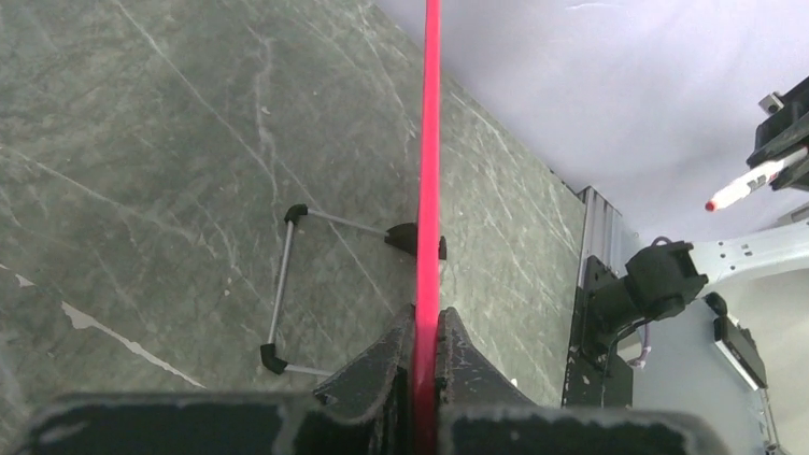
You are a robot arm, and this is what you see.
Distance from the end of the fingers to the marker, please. 194 mm.
